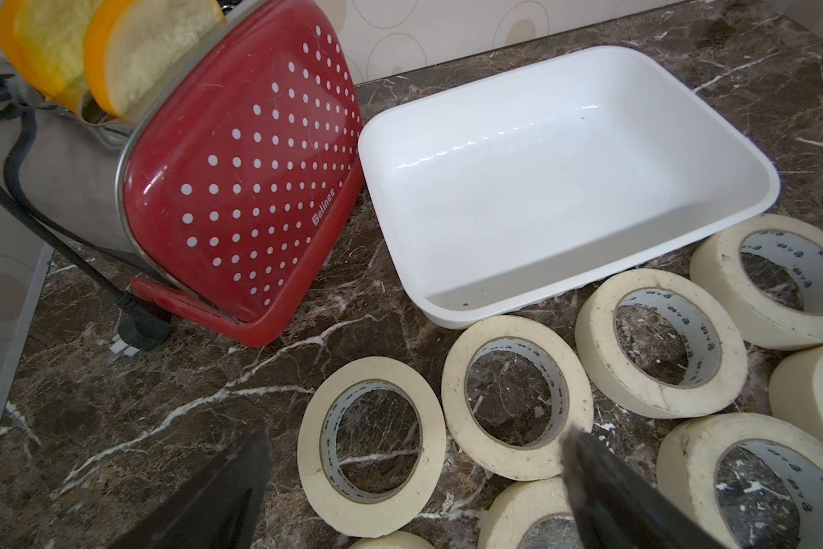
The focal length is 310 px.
Is the roll at (x=360, y=513) rightward of where the gripper currently is? True or false? False.
How far does the hand need to go straight ahead to be even with the roll at (x=360, y=513)? Tell me briefly. Still 60 millimeters.
